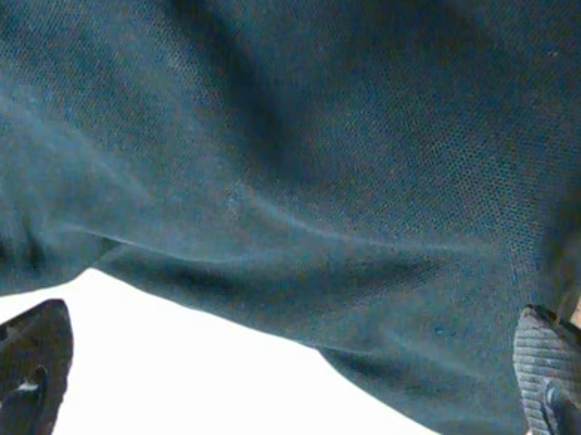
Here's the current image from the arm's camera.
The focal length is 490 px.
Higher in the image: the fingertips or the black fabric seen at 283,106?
the black fabric seen at 283,106
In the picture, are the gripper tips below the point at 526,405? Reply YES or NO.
NO
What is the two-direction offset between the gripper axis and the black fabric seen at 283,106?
0.003 m left, 0.032 m up
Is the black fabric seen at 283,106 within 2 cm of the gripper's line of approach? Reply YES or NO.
NO
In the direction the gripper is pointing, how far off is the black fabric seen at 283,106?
0.050 m
